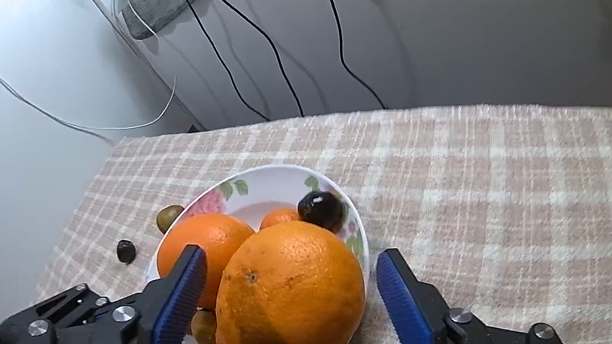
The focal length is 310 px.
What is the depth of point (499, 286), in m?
0.141
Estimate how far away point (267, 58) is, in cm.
49.8
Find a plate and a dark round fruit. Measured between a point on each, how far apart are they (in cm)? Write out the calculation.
Plate: at (251, 193), depth ≈ 24.7 cm
Dark round fruit: at (319, 207), depth ≈ 18.4 cm
Difference across the image ≈ 4.8 cm
Depth difference = 24.7 − 18.4 = 6.3 cm
Distance = √(difference across the image² + depth difference²) = √(4.8² + 6.3²) = 7.9 cm
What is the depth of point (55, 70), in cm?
43.0
